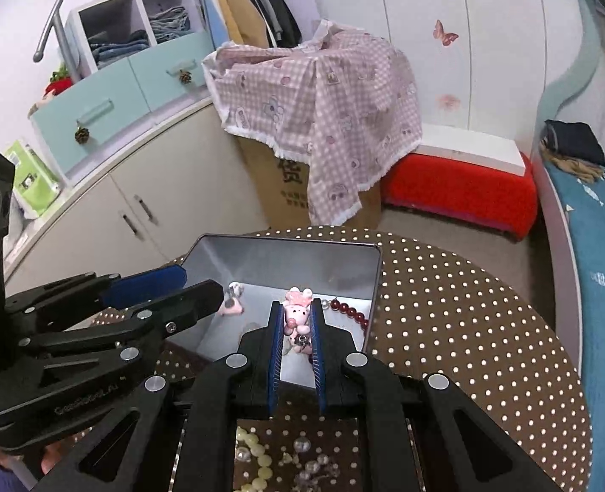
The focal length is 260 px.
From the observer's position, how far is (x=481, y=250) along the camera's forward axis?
1030 mm

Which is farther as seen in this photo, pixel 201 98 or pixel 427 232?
pixel 427 232

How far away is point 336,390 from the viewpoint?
0.224 feet

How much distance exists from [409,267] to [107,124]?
920mm

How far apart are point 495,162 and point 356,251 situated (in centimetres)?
110.2

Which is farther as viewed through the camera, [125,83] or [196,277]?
[125,83]

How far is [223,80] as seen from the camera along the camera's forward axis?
2.518 ft

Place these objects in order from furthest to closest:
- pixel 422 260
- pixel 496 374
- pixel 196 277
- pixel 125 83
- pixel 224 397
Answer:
pixel 125 83, pixel 422 260, pixel 196 277, pixel 496 374, pixel 224 397

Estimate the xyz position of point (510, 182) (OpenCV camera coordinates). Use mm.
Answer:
(876, -270, 827)

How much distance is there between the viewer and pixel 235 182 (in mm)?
1052

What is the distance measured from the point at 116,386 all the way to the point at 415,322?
195 millimetres

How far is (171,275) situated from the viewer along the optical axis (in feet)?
0.511

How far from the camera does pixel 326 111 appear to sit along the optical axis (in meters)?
0.642

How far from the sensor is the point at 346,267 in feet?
0.596

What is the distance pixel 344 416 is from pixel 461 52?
142.5 centimetres

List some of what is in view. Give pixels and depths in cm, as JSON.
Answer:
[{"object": "open silver tin box", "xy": [281, 258], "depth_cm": 19.6}, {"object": "pink bear charm", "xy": [296, 315], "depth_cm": 12.5}]

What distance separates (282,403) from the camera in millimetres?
164

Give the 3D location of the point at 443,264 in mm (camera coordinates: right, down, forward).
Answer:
(129, 17, 216)
